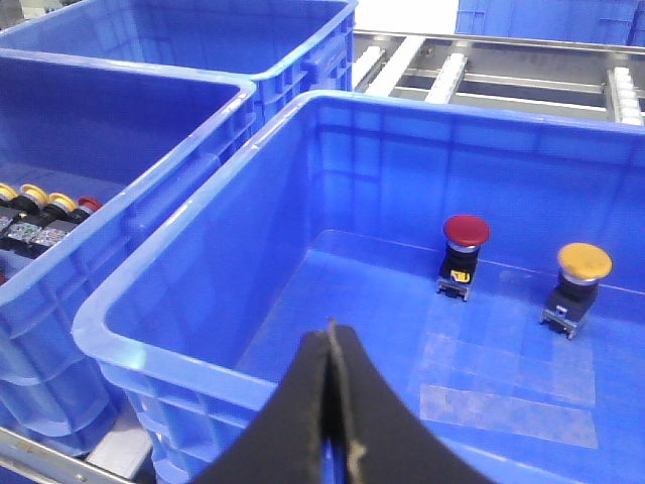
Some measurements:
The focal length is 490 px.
To drag the dark red cap located at [91, 202] away from the dark red button located at [467, 231], should I pull it leftward in the picture? Answer: yes
If the image were flipped vertically, which would be further left, the dark red button located at [467, 231] or the dark red cap located at [91, 202]? Answer: the dark red cap
Of two statements, 'the blue crate located at [133, 138] is left of the centre' and 'the blue crate located at [133, 138] is right of the centre', which is false, the first or the second? Answer: the second
